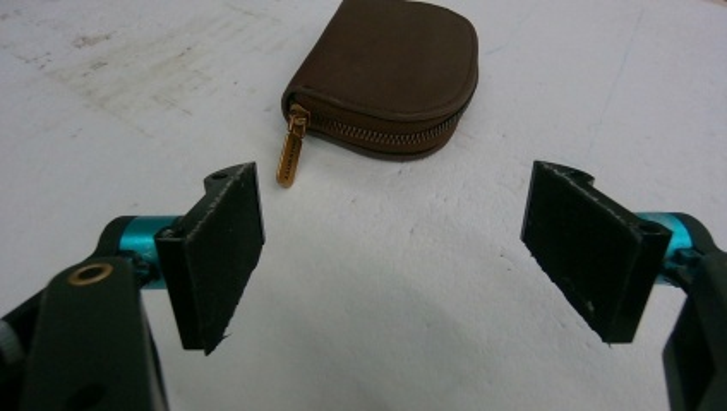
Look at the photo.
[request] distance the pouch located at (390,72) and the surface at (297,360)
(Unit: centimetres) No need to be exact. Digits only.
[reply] 13
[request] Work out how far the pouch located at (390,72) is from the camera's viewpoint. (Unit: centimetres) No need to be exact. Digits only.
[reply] 18
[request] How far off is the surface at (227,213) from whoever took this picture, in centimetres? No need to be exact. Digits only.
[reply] 8
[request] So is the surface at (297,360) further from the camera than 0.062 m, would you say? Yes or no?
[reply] Yes.
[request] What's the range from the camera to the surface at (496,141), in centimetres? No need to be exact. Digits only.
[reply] 19
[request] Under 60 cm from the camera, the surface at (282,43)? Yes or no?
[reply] Yes.
